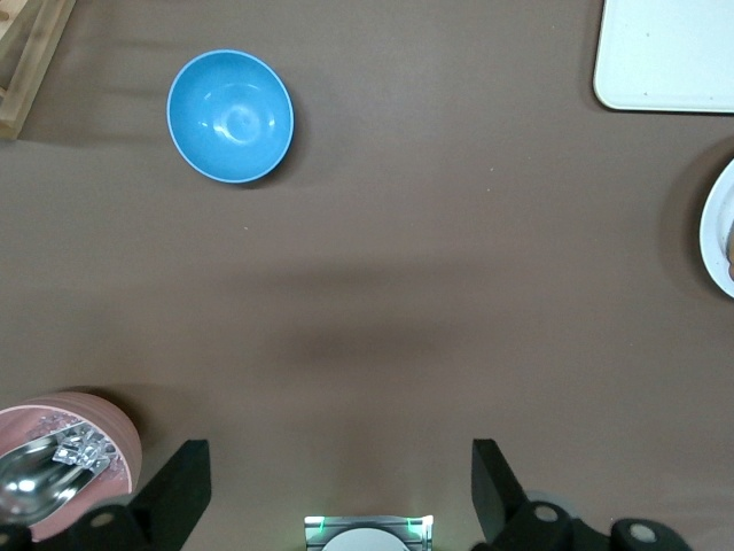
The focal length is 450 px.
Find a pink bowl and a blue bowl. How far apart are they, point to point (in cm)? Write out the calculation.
Pink bowl: pixel (18, 419), depth ~ 55.8 cm
Blue bowl: pixel (231, 108), depth ~ 50.2 cm
Gap across the image ~ 46.9 cm
Depth gap = 55.8 - 50.2 = 5.6 cm
Distance = sqrt(gap across the image**2 + depth gap**2) = sqrt(46.9**2 + 5.6**2) = 47.2 cm
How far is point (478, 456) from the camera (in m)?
0.139
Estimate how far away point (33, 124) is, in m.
0.516
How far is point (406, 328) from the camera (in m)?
0.586
